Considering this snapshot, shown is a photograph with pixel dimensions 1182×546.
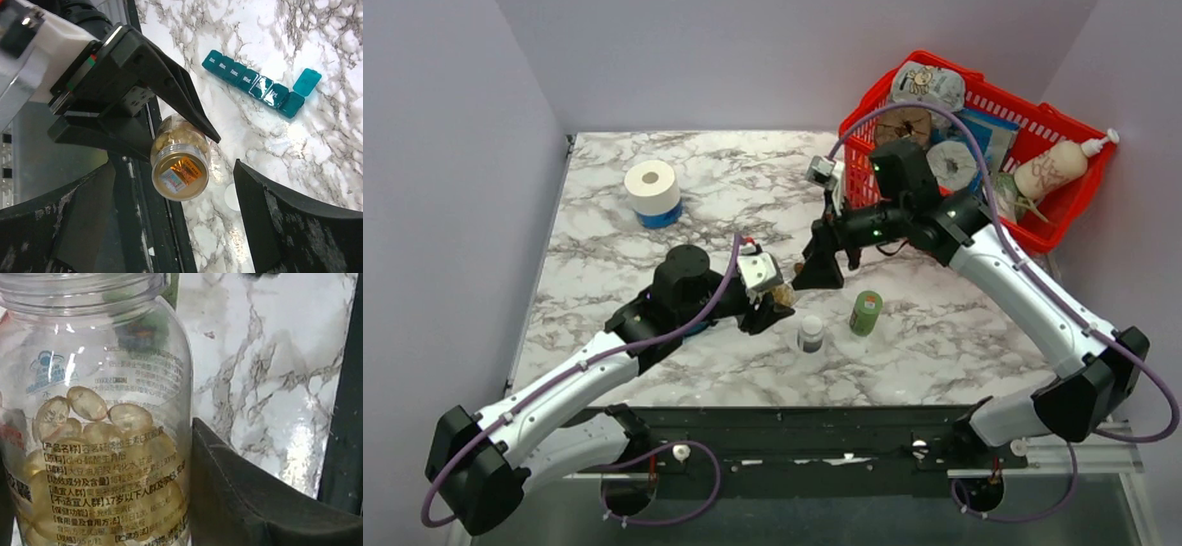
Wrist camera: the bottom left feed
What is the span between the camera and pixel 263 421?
0.372 metres

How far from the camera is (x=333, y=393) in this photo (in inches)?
15.15

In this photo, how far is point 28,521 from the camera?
0.370 ft

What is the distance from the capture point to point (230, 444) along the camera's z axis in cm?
36.4

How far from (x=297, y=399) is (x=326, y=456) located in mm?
48

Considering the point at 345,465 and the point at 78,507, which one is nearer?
the point at 78,507

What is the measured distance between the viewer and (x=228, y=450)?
11.5 centimetres

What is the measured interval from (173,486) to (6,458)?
0.041 meters

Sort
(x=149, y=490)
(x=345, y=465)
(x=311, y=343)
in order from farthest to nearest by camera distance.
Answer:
(x=311, y=343) → (x=345, y=465) → (x=149, y=490)

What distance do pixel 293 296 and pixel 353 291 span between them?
0.054 meters

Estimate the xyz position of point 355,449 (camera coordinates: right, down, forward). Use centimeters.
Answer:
(13.0, 2.9, 37.4)

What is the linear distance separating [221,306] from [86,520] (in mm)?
324

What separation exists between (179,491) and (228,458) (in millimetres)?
19

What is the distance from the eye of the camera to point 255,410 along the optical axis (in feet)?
1.230

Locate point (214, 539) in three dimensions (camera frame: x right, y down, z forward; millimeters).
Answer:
(7, 27, 102)

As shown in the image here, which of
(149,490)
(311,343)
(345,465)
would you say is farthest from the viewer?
(311,343)

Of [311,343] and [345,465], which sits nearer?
[345,465]

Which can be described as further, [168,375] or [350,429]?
[350,429]

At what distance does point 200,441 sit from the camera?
4.81 inches

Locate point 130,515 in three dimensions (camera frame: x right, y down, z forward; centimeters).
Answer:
(-1.2, 2.4, 10.9)

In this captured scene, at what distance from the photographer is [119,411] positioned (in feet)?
0.321

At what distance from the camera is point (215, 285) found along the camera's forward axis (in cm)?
41.2

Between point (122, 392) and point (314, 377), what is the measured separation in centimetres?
31.5
